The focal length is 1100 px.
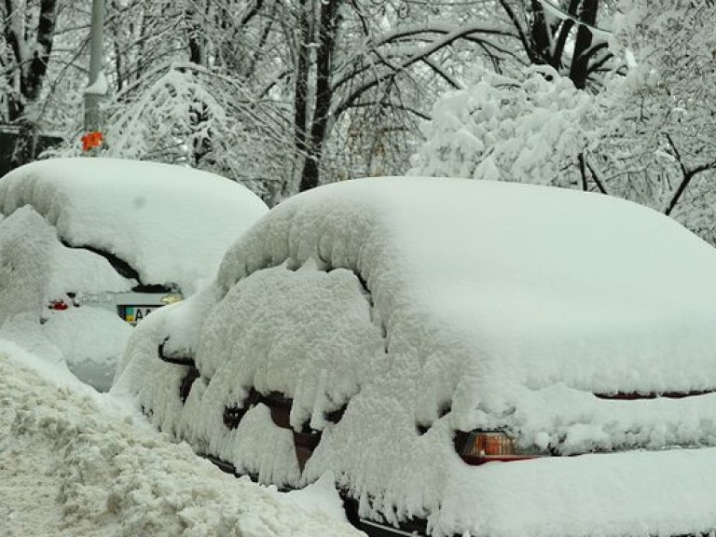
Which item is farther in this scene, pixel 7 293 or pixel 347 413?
pixel 7 293

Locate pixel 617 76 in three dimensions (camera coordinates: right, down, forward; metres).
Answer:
(4.03, -2.97, 17.02)

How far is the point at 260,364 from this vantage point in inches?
190

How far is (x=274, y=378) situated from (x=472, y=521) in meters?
1.43

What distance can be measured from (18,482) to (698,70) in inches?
305

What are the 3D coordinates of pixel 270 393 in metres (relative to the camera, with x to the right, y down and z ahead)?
(-0.37, 0.54, 4.69)

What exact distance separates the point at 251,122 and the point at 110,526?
1455 cm

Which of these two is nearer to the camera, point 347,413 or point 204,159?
point 347,413

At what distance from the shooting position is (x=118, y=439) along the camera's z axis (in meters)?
5.14

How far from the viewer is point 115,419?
19.5 ft

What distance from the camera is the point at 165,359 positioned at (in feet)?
18.4

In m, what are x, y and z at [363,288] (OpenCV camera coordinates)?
(0.02, 0.08, 4.43)

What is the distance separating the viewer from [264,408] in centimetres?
479

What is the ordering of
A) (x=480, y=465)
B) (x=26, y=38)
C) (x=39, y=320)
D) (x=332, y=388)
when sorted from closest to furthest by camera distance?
(x=480, y=465), (x=332, y=388), (x=39, y=320), (x=26, y=38)

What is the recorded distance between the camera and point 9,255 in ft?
27.8

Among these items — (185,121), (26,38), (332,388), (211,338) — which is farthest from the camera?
(26,38)

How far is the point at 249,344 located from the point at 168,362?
2.94ft

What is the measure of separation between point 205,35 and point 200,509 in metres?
15.6

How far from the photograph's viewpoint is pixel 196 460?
16.3 feet

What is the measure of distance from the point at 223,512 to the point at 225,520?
0.19 ft

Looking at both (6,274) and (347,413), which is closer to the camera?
(347,413)

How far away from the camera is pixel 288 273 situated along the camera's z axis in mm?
4984

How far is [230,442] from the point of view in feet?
16.6
